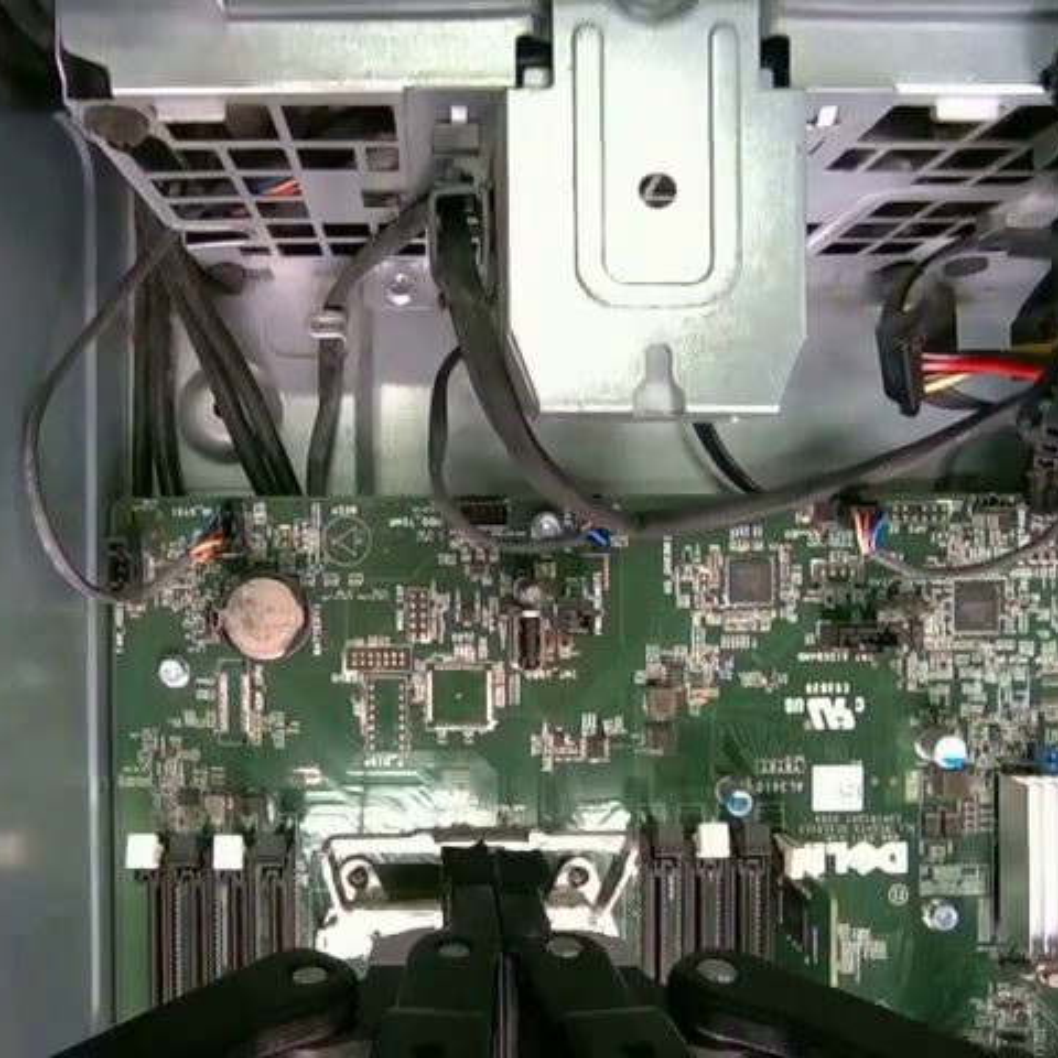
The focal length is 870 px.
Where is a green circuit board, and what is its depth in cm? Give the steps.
Pixel: (594, 693)
Endpoints: (113, 749), (994, 785)
Size in pixels = sqrt((994 - 113)**2 + (785 - 749)**2) = 882 px
Real size ~ 22.5 cm
Depth = focal length * real size / size in pixels = 870 * 22.5 / 882 = 22.2 cm
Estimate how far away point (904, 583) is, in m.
0.221
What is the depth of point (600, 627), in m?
0.221
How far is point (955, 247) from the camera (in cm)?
20.1
